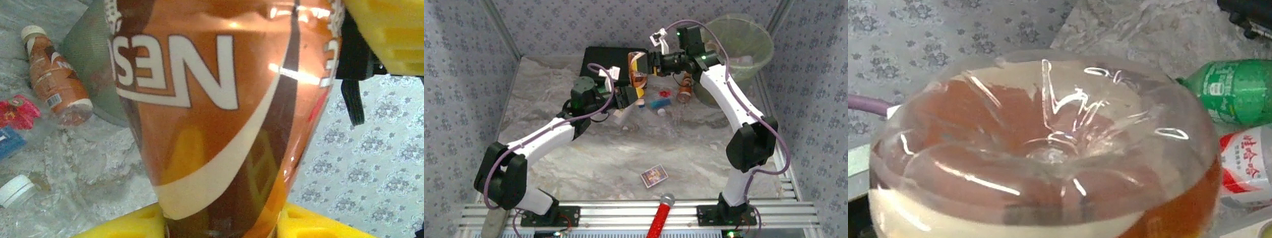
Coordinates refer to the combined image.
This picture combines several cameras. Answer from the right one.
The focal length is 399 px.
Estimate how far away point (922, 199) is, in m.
0.061
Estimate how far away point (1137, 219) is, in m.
0.056
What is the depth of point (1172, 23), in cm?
51.3
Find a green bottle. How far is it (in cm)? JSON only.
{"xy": [1270, 91], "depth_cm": 32.9}
